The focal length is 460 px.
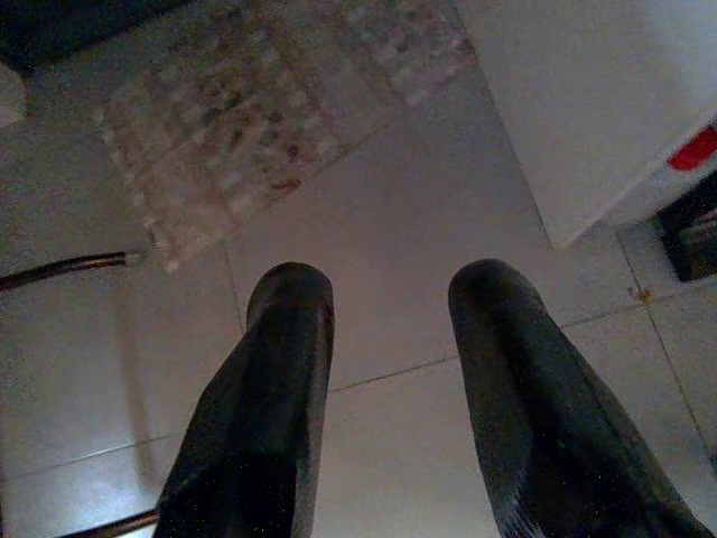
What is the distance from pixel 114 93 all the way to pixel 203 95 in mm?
188

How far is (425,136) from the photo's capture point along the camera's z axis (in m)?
0.70

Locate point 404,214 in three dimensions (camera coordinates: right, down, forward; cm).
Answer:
(6.6, -8.0, 68.5)

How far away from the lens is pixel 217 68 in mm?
797

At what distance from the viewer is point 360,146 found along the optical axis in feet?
2.35

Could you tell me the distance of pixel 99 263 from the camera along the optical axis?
0.76 m

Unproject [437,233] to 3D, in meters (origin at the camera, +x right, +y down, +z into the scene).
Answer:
(0.113, -0.050, 0.669)

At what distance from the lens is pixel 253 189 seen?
2.425 feet

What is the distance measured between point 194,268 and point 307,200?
219 millimetres

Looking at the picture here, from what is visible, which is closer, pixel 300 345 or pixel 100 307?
pixel 300 345

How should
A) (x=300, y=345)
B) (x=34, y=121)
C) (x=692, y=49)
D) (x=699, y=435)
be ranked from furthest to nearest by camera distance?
(x=34, y=121)
(x=699, y=435)
(x=692, y=49)
(x=300, y=345)

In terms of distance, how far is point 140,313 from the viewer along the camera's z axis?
29.32 inches

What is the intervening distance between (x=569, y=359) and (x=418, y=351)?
0.60 metres

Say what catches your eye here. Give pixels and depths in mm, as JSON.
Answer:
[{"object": "patterned mat", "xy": [268, 113], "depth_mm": 758}, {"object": "tiled floor", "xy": [392, 291], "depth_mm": 669}]

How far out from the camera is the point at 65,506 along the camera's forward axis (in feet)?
2.34

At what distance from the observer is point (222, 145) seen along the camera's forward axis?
2.511 feet

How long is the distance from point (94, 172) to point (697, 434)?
101.7cm

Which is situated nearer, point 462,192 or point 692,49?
point 692,49
